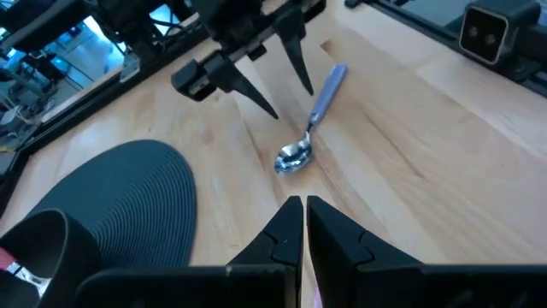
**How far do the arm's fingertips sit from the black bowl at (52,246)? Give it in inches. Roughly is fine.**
Measured at the fingertips, my distance to the black bowl at (52,246) is 13 in.

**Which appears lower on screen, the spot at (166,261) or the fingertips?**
In the photo, the spot at (166,261) appears lower than the fingertips.

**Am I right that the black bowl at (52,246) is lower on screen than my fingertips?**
Yes.

